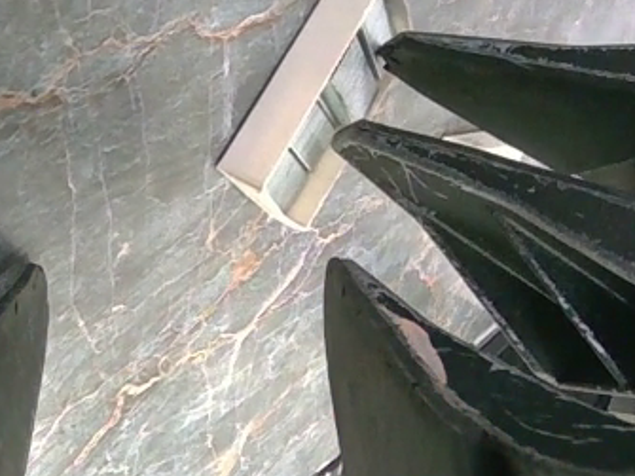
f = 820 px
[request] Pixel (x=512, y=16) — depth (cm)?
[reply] 31
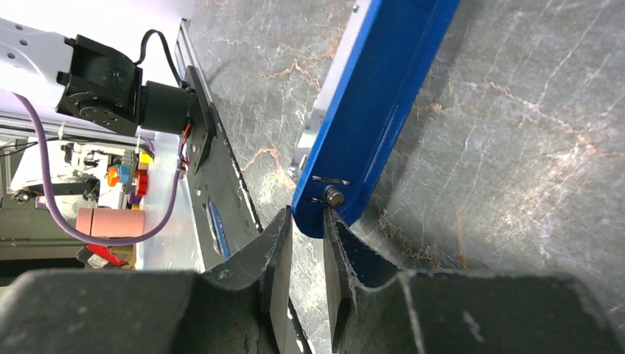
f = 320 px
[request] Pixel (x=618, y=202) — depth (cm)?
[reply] 8
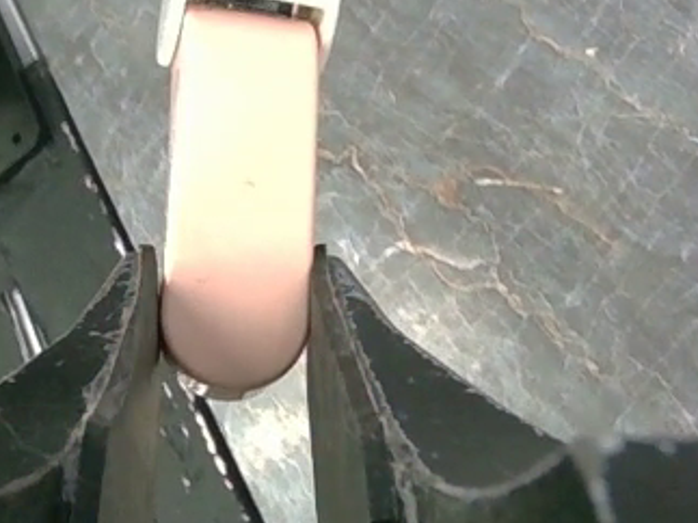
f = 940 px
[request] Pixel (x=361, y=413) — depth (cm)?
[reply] 9
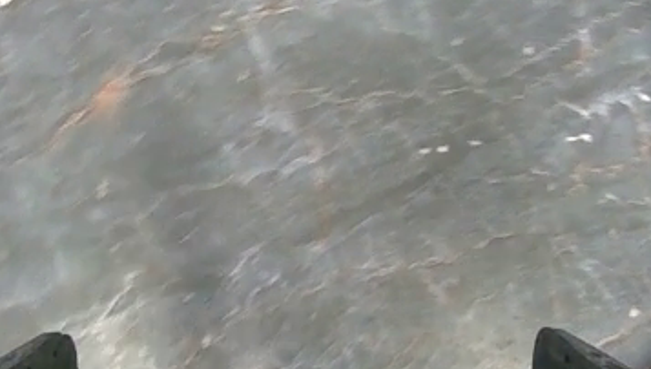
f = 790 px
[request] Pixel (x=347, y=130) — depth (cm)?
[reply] 32
